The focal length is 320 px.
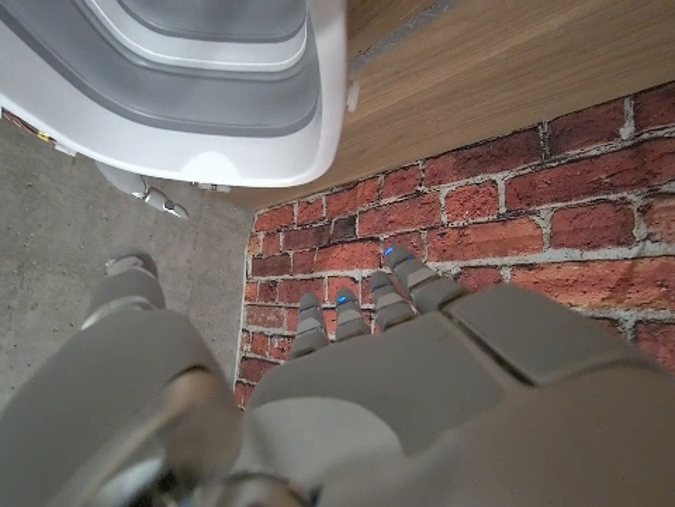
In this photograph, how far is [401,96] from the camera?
47.0 centimetres

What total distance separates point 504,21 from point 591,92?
0.18 metres

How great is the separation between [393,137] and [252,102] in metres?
0.34

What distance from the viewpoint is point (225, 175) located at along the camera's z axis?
281mm

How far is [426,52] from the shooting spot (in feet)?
1.30

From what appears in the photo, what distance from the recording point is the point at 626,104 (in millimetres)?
452

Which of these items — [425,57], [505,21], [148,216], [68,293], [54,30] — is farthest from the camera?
[148,216]

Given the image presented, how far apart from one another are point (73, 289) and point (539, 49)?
0.89 m

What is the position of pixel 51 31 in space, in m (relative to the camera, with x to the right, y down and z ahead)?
(-0.201, -0.143, 0.206)

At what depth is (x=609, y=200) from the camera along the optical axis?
443 mm

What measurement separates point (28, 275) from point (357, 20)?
2.438 ft

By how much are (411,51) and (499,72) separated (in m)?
0.12

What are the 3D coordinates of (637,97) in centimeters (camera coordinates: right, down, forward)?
(37.9, -18.2, 44.7)

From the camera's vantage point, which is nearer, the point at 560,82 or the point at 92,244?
the point at 560,82

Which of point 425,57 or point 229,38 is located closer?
point 229,38

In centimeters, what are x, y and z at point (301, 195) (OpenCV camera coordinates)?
(-10.0, -14.3, 83.8)

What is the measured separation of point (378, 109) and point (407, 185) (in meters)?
0.18

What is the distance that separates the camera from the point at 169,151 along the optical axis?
0.906ft

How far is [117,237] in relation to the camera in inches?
27.73

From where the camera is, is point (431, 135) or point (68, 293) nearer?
point (431, 135)

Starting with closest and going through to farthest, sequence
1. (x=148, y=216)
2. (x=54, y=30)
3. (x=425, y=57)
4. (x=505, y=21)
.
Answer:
(x=54, y=30), (x=505, y=21), (x=425, y=57), (x=148, y=216)

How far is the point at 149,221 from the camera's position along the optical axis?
29.86 inches

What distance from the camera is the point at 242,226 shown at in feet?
3.14
